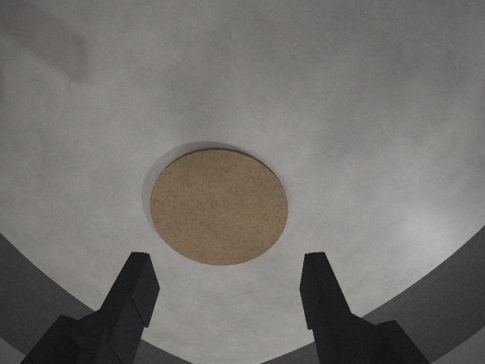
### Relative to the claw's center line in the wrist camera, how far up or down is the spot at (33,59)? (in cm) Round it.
up 11 centimetres

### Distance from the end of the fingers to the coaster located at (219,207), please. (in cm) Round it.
around 7 centimetres

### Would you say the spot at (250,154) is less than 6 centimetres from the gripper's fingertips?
no

